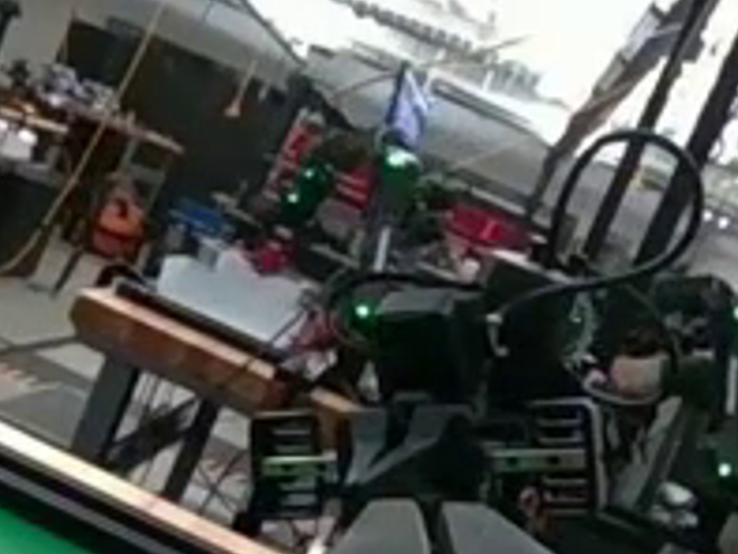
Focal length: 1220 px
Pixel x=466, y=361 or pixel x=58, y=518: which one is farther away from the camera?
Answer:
pixel x=58, y=518
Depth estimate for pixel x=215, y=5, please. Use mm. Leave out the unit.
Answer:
5662
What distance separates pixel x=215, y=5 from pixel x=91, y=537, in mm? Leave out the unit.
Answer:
5112
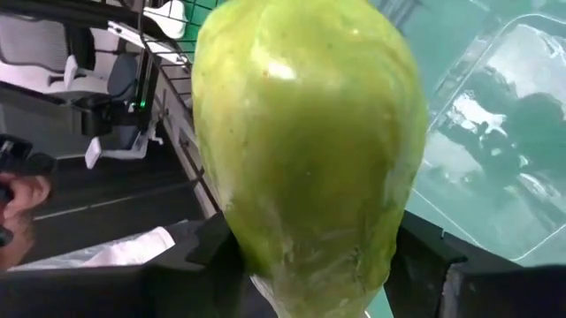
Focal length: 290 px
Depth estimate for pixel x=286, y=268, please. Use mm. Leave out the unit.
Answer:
74
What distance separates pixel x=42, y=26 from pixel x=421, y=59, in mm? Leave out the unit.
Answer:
3580
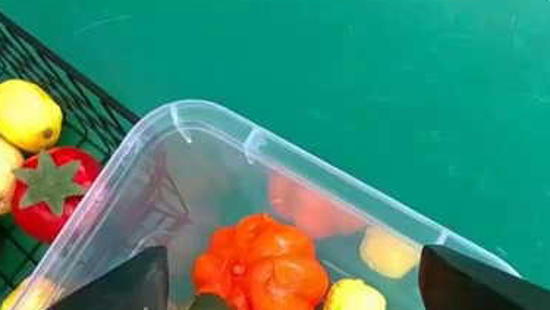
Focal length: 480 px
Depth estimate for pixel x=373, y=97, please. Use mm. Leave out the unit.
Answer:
360
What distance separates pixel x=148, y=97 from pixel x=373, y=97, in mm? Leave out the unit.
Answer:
181
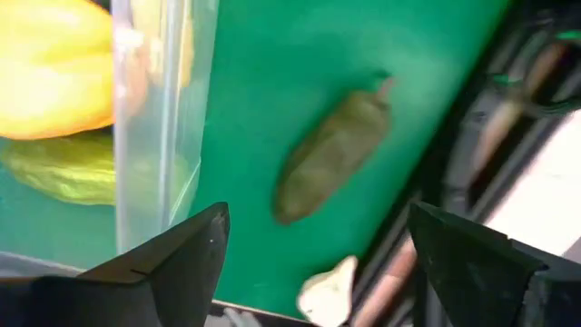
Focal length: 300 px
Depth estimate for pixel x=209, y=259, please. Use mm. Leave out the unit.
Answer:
87
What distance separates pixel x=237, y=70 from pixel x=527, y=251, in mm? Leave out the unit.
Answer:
185
